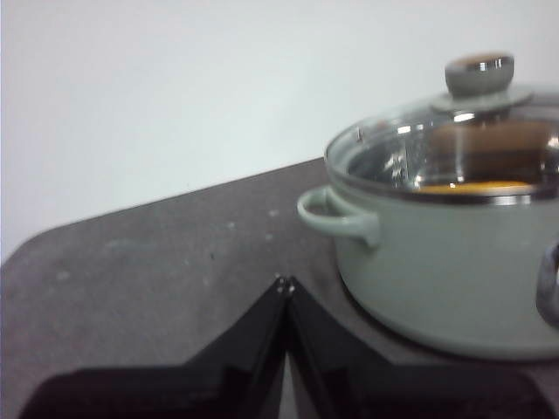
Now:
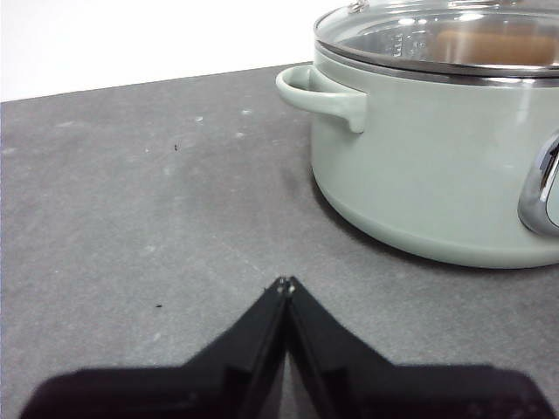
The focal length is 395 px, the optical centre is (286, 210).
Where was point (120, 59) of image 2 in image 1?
[158, 177]
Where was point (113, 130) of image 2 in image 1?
[154, 245]
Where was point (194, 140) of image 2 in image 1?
[228, 248]
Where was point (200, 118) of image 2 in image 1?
[232, 224]
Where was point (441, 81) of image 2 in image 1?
[440, 203]
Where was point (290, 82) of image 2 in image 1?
[309, 205]
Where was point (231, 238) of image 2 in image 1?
hidden
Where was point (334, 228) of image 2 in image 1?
[368, 328]
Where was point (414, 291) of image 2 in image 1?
hidden
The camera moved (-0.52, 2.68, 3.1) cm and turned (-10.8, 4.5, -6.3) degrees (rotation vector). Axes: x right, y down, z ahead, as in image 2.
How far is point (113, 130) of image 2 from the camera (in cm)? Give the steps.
Match in image 1: (154, 245)
Lens distortion: small
Corrected for the turn = (154, 245) rotated by (10.8, -4.5, 6.3) degrees = (119, 153)
Parallax in y = 153 - 130 = 23 px
Pixels from centre = 153 - 210 = -57 px
Depth = (focal length * move down - pixels from centre * move ahead) / parallax = (395 * 2.68 - (-57) * 3.1) / 23 = (1058.6 - (-176.7)) / 23 = 1235.3 / 23 = 53.7 cm
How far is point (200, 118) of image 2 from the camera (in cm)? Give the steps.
Match in image 1: (232, 224)
Lens distortion: small
Corrected for the turn = (232, 224) rotated by (10.8, -4.5, 6.3) degrees = (202, 141)
Parallax in y = 141 - 118 = 23 px
Pixels from centre = 141 - 210 = -69 px
Depth = (focal length * move down - pixels from centre * move ahead) / parallax = (395 * 2.68 - (-69) * 3.1) / 23 = (1058.6 - (-213.9)) / 23 = 1272.5 / 23 = 55.3 cm
